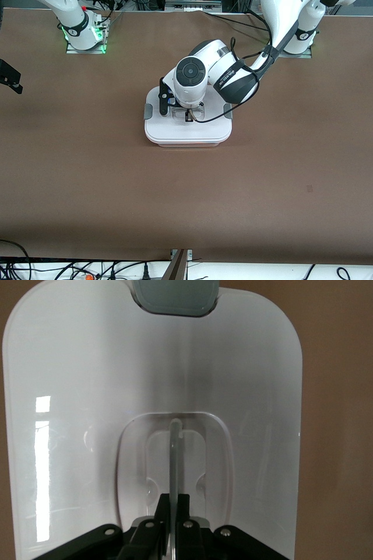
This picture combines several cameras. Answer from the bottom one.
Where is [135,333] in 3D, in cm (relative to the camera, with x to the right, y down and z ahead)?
(-4.1, -6.9, 17.5)

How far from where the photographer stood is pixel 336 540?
16.04 inches

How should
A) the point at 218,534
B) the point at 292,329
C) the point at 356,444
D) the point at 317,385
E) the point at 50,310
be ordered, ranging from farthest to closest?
the point at 356,444, the point at 317,385, the point at 292,329, the point at 50,310, the point at 218,534

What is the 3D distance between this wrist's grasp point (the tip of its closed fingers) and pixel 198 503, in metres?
0.039

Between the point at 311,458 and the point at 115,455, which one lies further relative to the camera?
the point at 311,458

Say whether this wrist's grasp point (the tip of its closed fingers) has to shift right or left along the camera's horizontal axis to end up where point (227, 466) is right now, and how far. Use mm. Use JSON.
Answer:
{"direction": "right", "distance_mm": 45}

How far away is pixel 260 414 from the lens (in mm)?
201

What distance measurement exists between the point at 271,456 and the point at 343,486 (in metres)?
0.294

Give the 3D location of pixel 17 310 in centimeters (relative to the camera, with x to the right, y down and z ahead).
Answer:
(-11.9, -7.8, 15.7)

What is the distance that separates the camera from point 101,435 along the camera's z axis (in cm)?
18.1

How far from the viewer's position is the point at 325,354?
0.366 m

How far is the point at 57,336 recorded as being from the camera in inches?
6.46

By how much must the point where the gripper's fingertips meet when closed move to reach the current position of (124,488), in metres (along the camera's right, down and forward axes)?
(-0.043, -0.007, 0.023)

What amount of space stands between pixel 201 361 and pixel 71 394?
0.346ft

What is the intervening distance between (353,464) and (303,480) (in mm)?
103

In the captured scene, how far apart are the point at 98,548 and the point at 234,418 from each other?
5.55 inches

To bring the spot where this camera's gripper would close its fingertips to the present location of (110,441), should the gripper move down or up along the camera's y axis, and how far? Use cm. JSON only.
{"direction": "up", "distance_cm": 4.7}

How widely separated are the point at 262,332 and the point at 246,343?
17 millimetres

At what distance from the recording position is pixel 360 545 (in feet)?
1.375

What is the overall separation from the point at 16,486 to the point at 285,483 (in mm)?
218

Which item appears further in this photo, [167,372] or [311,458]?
[311,458]

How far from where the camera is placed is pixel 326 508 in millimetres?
396

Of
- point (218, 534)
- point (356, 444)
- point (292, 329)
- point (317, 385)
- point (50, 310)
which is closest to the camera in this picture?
point (218, 534)

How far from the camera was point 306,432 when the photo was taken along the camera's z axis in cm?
37.4

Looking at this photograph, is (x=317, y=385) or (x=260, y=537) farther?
(x=317, y=385)

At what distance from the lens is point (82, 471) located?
17.9cm

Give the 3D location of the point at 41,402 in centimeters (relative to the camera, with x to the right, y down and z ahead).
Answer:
(-10.9, -1.5, 16.6)
